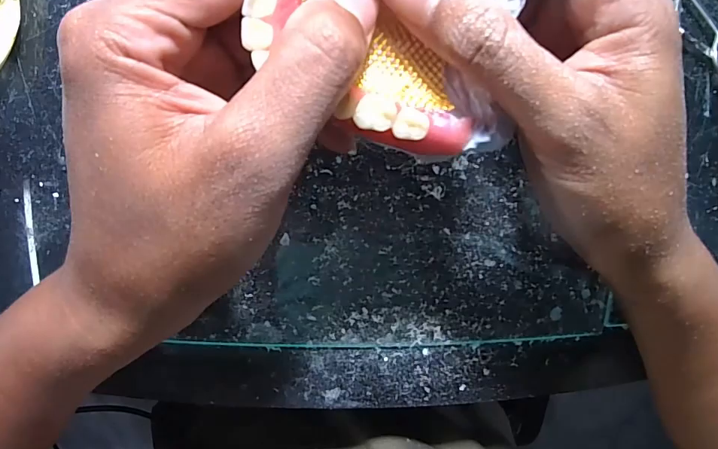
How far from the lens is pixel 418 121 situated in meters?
0.115

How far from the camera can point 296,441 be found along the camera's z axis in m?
0.280

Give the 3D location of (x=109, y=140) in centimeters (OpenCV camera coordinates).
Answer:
(-5.2, -1.8, 8.6)

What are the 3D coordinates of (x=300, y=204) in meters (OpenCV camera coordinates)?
(-0.024, -0.008, 0.187)

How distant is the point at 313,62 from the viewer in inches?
3.62

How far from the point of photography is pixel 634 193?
10.8cm

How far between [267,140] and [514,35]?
0.064 m

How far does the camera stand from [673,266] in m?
0.127

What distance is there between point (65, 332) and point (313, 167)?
11.3 cm

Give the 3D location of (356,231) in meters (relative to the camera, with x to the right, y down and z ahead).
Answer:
(-0.001, 0.003, 0.191)

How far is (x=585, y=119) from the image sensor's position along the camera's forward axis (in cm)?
10.1

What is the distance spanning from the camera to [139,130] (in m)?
0.088

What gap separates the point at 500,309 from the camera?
0.671 feet

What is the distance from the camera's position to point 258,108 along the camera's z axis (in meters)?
0.089
